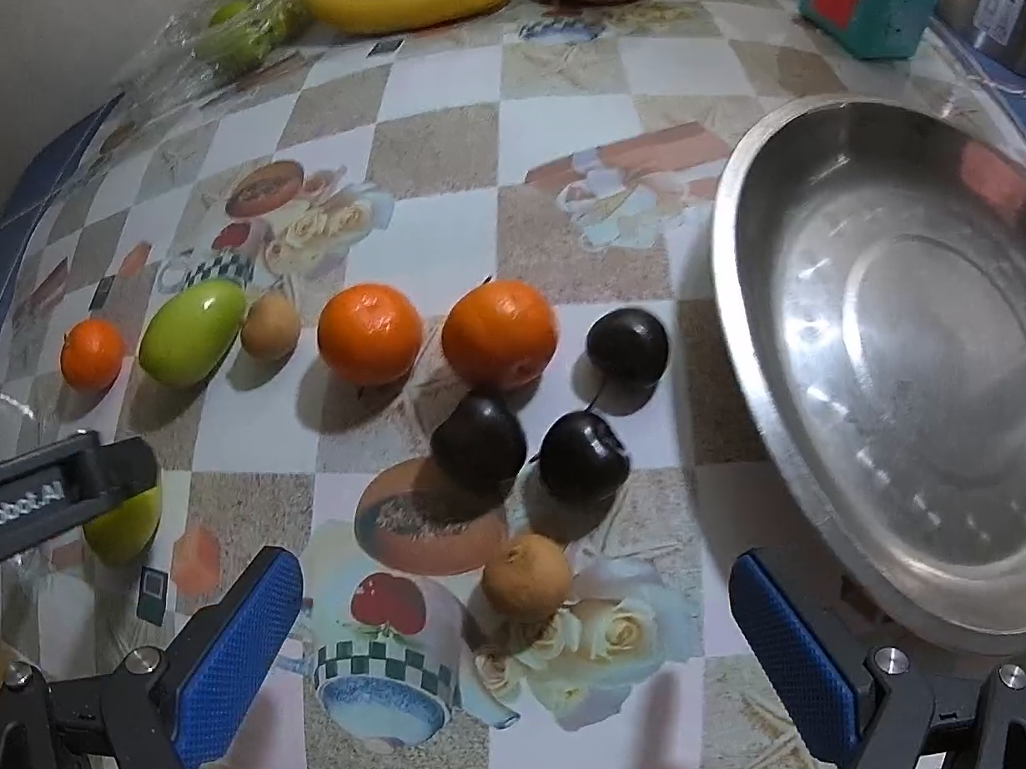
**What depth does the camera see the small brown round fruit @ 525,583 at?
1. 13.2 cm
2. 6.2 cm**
1.

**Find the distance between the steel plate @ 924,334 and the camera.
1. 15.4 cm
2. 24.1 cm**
1.

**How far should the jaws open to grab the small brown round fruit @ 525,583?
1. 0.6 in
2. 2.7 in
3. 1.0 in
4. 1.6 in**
3.

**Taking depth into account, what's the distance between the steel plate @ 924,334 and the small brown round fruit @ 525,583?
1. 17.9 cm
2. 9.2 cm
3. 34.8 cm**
1.

